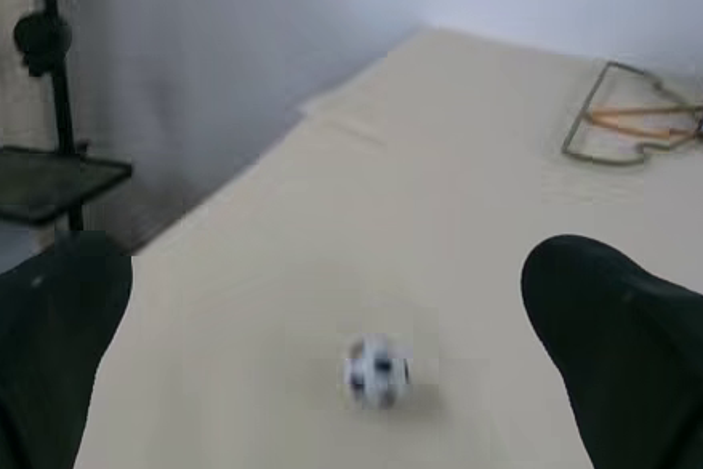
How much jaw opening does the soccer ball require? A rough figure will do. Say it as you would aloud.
two centimetres
